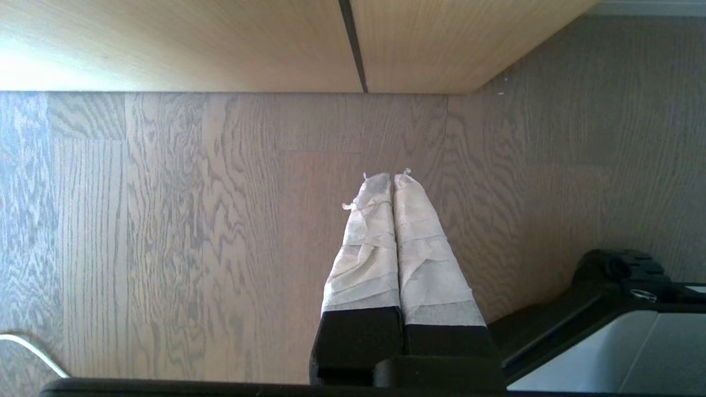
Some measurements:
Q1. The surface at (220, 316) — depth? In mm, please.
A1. 619

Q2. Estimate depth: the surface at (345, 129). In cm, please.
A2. 56.6

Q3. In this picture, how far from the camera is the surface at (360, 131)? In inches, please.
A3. 22.2

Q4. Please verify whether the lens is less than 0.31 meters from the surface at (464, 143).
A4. No

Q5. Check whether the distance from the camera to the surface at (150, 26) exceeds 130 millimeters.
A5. Yes

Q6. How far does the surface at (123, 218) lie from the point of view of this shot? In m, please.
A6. 0.609

